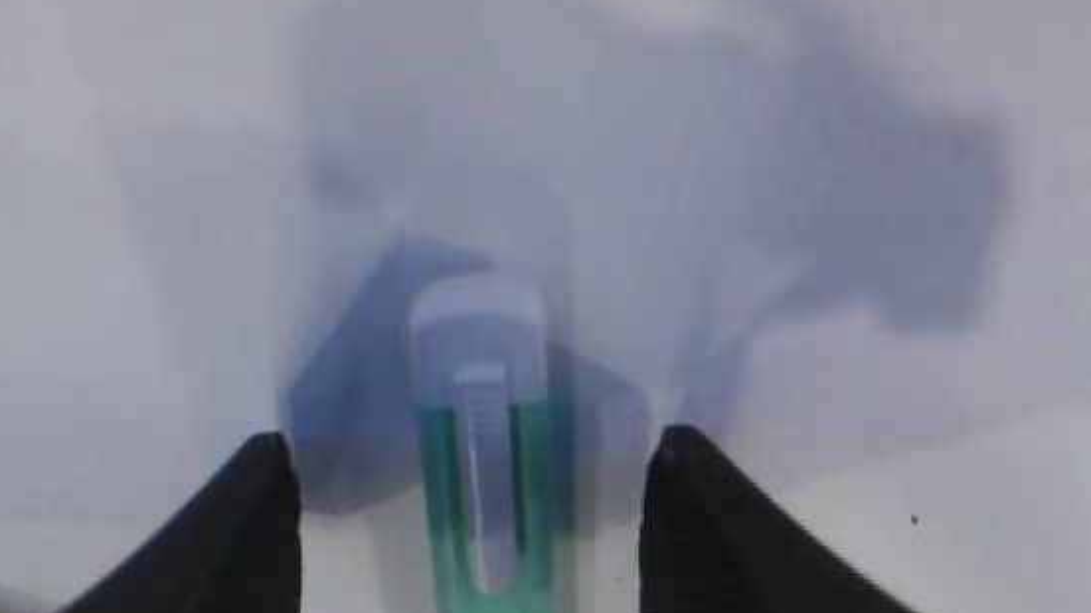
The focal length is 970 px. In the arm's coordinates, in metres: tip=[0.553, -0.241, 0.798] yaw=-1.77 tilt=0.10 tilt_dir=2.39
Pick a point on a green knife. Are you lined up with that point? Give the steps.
Green knife: pixel (489, 610)
Spot straight below the gripper: (462, 459)
Error right in the picture ≈ 0.003 m
Error up in the picture ≈ -0.015 m
Picture right, in the arm's axes = (cos(yaw), sin(yaw)) = (cos(-1.77), sin(-1.77)) = (-0.198, -0.980)
Picture up, in the arm's axes = (-sin(yaw), cos(yaw)) = (0.980, -0.198)
Move = error right × picture right + error up × picture up = 0.003 × (-0.198, -0.980) + (-0.015) × (0.980, -0.198) = (-0.015, 0.000) m
New position = tip + move = (0.553, -0.241) + (-0.015, 0.000) = (0.538, -0.241) m
Length of the move = √((-0.015)² + 0.000²) = 0.015 m
Lined up (within 0.02 m)? 0.015 < 0.02, so yes
